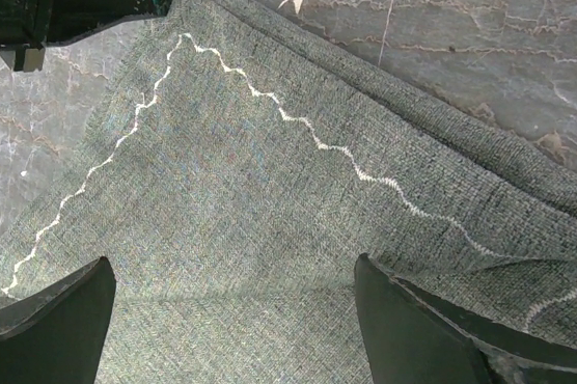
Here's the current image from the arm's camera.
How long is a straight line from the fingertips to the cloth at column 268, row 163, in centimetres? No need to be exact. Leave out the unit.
6
